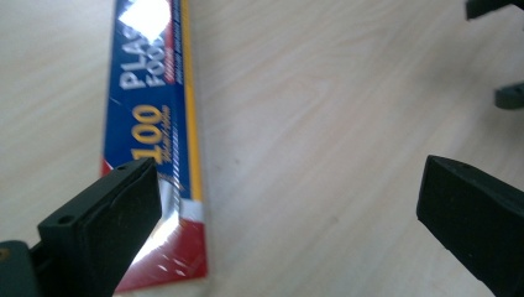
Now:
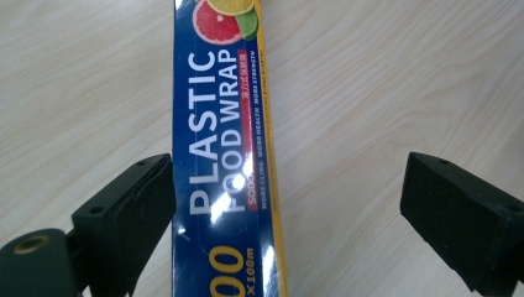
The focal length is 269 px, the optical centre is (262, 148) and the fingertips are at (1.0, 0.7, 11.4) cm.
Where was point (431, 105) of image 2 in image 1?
[342, 50]
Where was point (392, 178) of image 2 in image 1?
[309, 101]
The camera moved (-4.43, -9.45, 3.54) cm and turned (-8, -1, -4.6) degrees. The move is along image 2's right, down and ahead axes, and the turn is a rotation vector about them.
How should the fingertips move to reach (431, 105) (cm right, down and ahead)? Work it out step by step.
Match in image 1: (342, 50)
Lens distortion: small
With the camera's turn undone = (342, 50) rotated by (8, 1, 4.6) degrees = (362, 12)
Parallax in y = 12 - 105 = -93 px
Pixels from centre = 12 - 148 = -136 px
Depth = (focal length · move down - pixels from centre · move ahead) / parallax = (269 · (-9.45) - (-136) · 3.54) / (-93) = (-2542.05 - (-481.44)) / (-93) = -2060.61 / (-93) = 22.2 cm
Right of the camera ≈ 14.1 cm
Down from the camera ≈ -3.6 cm
From the fingertips = (right, down, depth) - fingertips = (14.1, -3.6, 22.2) - (1.0, 0.7, 11.4) = (13.1, -4.3, 10.8) cm
Between the fingers? no
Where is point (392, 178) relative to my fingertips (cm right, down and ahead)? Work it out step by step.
Match in image 1: (309, 101)
Lens distortion: small
With the camera's turn undone = (309, 101) rotated by (8, 1, 4.6) degrees = (321, 65)
Parallax in y = 65 - 178 = -113 px
Pixels from centre = 65 - 148 = -83 px
Depth = (focal length · move down - pixels from centre · move ahead) / parallax = (269 · (-9.45) - (-83) · 3.54) / (-113) = (-2542.05 - (-293.82)) / (-113) = -2248.23 / (-113) = 19.9 cm
Right of the camera = (x - centre x) · depth / focal length = (392 - 262) · 19.9 / 269 = 9.6 cm
Down from the camera = (y - centre y) · depth / focal length = (178 - 148) · 19.9 / 269 = 2.2 cm
From the fingertips = (right, down, depth) - fingertips = (9.6, 2.2, 19.9) - (1.0, 0.7, 11.4) = (8.6, 1.5, 8.5) cm
Between the fingers? no
